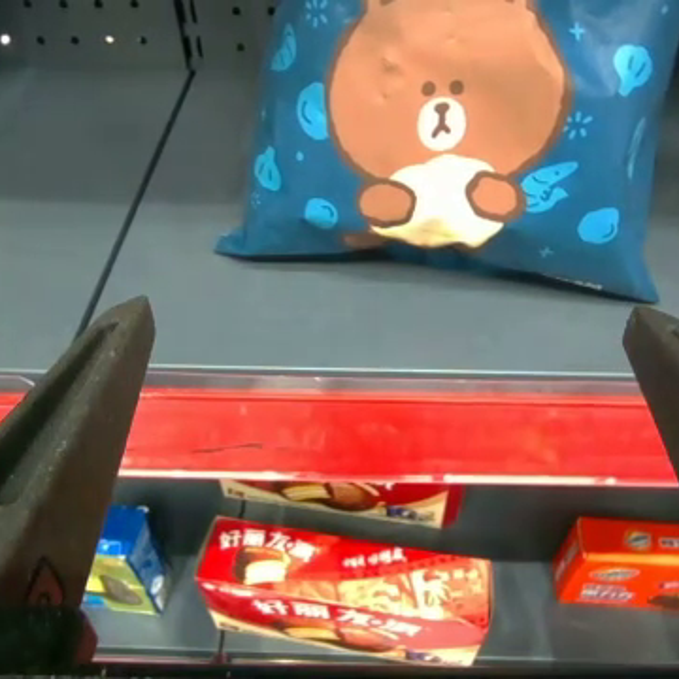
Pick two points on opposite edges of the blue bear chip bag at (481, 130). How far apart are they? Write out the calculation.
Real span ≈ 16.0 cm
Opposite edges: (263, 107), (655, 149)
Span in pixels = √((655 - 263)² + (149 - 107)²) = 394 px
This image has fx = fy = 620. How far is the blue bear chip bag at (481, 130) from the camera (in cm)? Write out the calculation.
Distance = focal length · real span / span in pixels = 620 · 16.0 / 394 = 25.2 cm
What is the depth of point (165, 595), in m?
0.62
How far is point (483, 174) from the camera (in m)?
0.24
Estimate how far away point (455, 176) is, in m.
0.25
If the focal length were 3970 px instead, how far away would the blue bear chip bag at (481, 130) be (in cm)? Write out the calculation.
Distance = focal length · real span / span in pixels = 3970 · 16.0 / 394 = 161.2 cm
